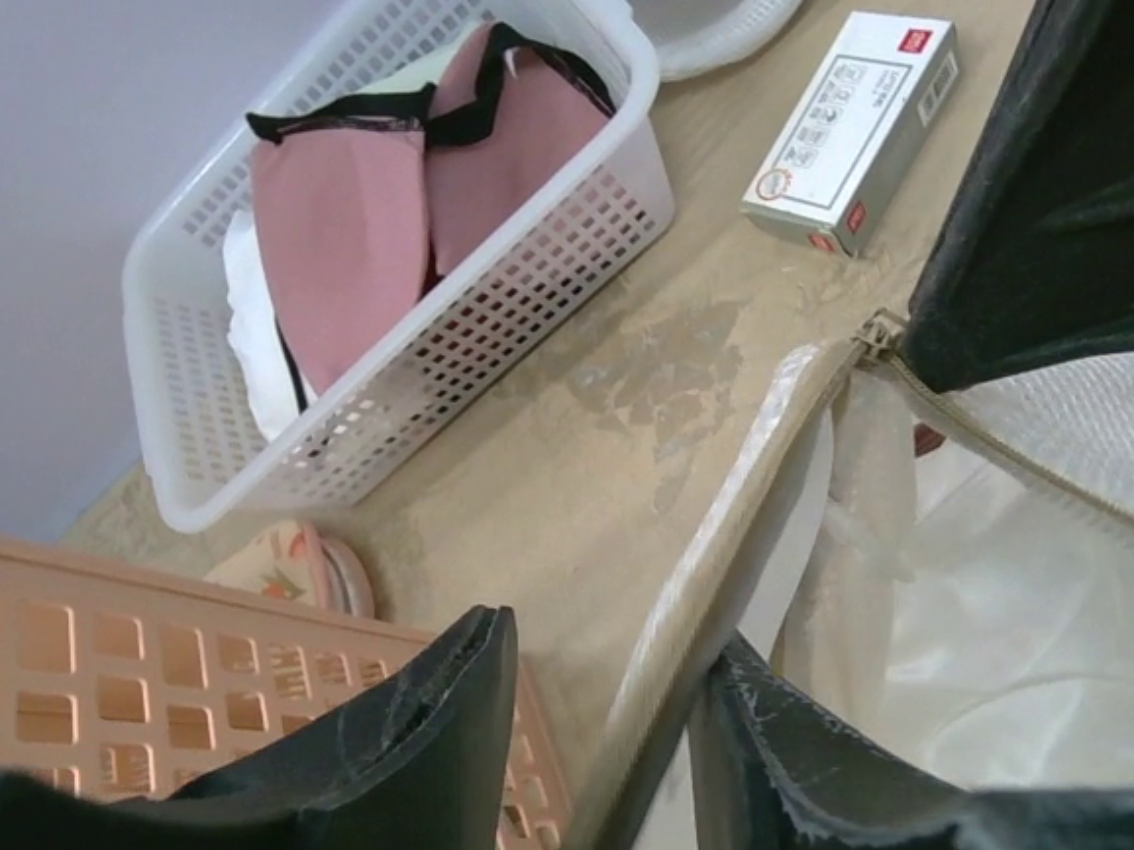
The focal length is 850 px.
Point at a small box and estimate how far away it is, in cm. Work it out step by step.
Pixel: (852, 136)
Edges: (803, 96), (913, 157)
Size in pixels = √((913 - 803)² + (157 - 96)²) = 126 px
True size ≈ 6.1 cm
Distance from the camera = focal length · true size / size in pixels = 850 · 6.1 / 126 = 41.2 cm
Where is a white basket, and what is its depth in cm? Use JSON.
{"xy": [597, 214], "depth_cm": 41.5}
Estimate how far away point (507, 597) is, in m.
0.45
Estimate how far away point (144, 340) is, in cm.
52.1
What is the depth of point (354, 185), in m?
0.42
